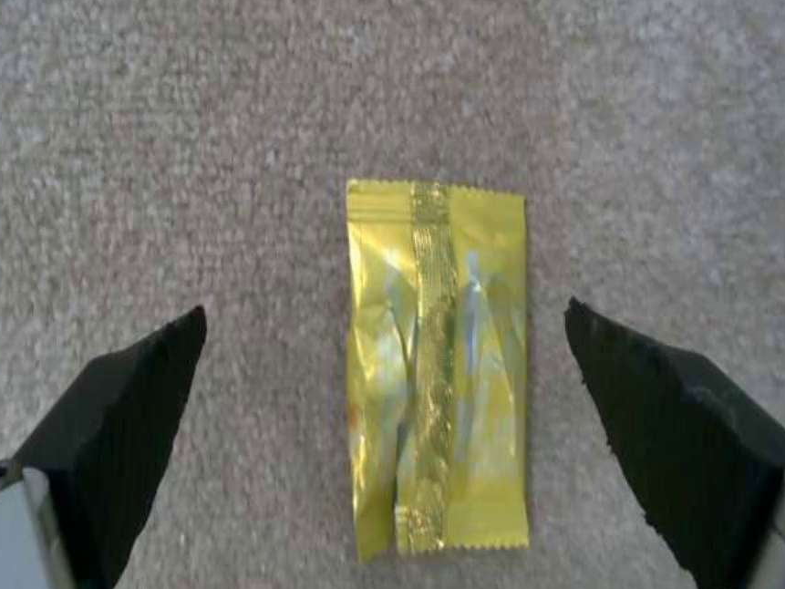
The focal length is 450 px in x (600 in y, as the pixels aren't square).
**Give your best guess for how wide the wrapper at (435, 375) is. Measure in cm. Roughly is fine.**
Roughly 6 centimeters.

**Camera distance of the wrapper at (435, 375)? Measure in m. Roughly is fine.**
Roughly 0.14 meters.

